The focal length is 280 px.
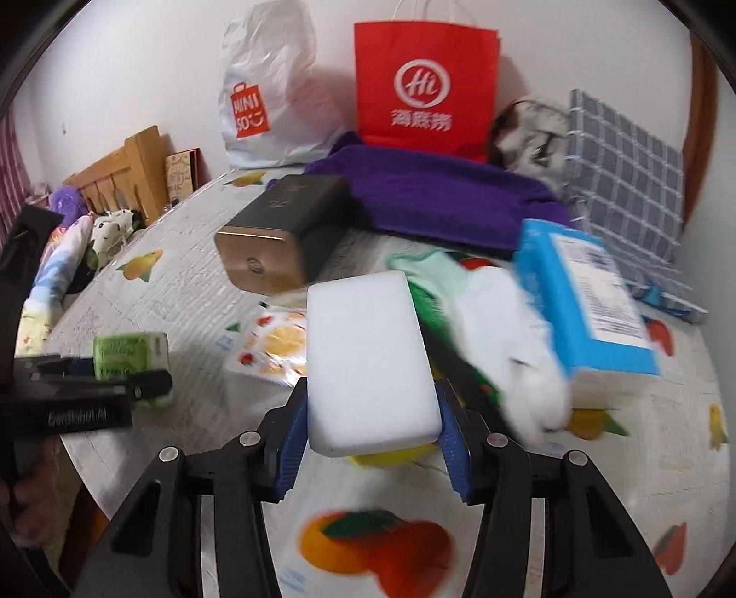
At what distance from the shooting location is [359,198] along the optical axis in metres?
0.277

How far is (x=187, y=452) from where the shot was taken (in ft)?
0.457

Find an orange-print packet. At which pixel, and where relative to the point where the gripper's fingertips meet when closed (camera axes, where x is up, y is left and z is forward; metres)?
(276,345), offset (0.017, 0.060, 0.034)

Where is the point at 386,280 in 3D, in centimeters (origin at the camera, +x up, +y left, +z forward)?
(1.6, -0.6, 14.0)

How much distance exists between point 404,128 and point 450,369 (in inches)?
16.42

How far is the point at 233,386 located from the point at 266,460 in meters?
0.099

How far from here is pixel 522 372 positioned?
14.5cm

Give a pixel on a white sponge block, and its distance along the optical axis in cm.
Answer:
(368, 349), 11.4 cm

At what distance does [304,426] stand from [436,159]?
1.420 ft

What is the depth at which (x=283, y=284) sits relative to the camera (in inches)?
8.60

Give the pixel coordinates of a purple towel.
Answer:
(436, 203)

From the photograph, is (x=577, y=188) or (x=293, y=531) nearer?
(x=293, y=531)

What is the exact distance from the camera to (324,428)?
0.326ft

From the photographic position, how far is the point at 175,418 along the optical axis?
15.4 cm

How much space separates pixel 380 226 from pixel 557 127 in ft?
1.133

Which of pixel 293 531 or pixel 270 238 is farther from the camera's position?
pixel 270 238

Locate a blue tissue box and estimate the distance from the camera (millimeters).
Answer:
(592, 303), 151 millimeters

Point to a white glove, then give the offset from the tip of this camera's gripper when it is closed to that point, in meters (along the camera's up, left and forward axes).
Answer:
(515, 331), offset (0.025, -0.084, 0.026)

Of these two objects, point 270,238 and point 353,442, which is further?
point 270,238

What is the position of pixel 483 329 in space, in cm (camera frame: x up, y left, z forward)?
(-1.0, -6.9, 17.0)

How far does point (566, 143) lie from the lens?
30.6 cm

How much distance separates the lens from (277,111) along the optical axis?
1.134 feet
